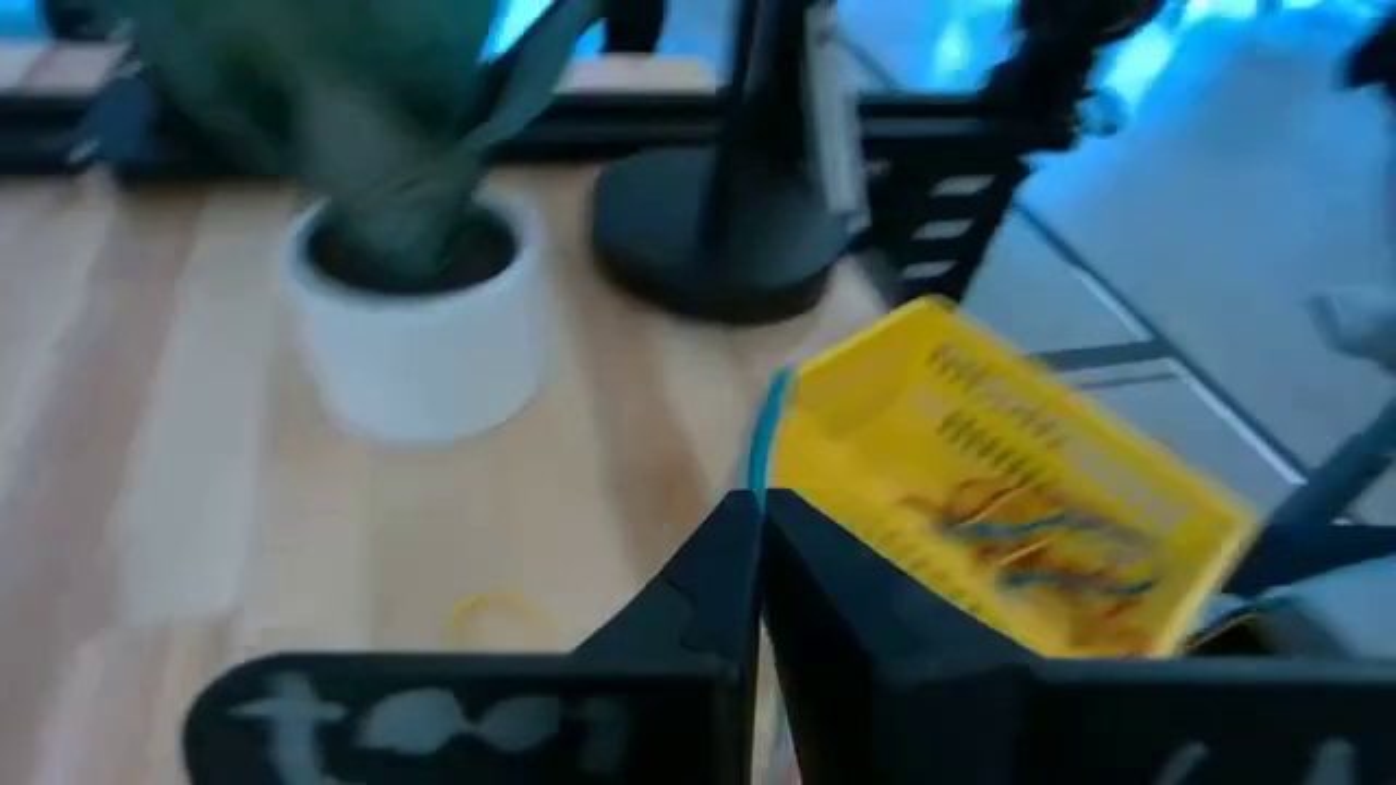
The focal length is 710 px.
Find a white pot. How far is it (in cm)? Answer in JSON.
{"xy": [428, 360], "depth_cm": 26.5}
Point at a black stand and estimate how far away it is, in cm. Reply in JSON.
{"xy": [720, 238], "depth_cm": 39.9}
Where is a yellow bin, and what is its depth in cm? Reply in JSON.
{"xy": [1026, 504], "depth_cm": 30.6}
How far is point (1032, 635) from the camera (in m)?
0.217
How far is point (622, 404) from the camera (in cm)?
33.4
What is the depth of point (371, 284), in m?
0.263
